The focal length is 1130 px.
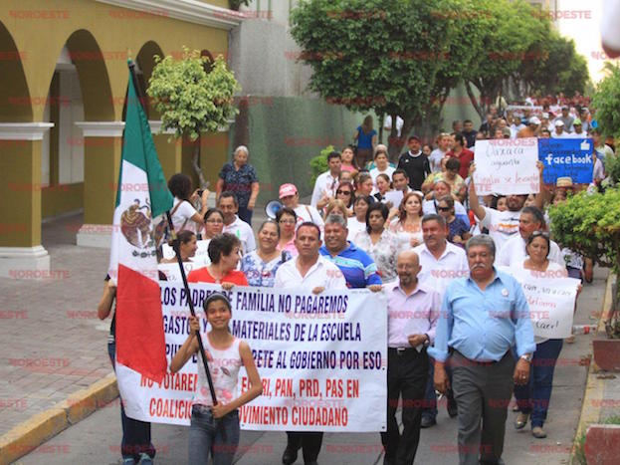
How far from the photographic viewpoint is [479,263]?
7408mm

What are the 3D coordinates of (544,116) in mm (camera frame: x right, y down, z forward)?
(7011, -3476, 33569)

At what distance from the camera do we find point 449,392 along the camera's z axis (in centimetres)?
966

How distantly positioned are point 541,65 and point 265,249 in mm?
55514

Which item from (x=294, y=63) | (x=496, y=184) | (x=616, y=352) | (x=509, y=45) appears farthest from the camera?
(x=509, y=45)

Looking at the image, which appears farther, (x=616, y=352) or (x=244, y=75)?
(x=244, y=75)

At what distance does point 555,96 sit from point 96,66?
184 feet

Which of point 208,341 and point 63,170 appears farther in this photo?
point 63,170

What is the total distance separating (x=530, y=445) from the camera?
29.6ft

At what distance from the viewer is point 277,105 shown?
90.5ft

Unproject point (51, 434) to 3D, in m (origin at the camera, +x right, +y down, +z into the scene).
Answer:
(-2.05, 1.60, 8.98)

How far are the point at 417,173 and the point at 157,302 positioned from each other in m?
11.6

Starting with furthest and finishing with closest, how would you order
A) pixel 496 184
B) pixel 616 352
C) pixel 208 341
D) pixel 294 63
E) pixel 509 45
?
pixel 509 45 → pixel 294 63 → pixel 496 184 → pixel 616 352 → pixel 208 341

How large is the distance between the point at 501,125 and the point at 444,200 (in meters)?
13.3

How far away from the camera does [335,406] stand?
8.08m

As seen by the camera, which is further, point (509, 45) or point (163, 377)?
point (509, 45)

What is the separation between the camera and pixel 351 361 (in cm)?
807

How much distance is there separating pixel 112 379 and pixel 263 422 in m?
2.67

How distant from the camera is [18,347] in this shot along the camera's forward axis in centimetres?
1136

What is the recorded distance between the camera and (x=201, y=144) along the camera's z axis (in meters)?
25.3

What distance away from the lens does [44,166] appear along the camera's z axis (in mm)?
21958

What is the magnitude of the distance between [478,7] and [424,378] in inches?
999

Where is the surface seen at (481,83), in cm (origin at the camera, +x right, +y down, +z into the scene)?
(774, -675, 5087)
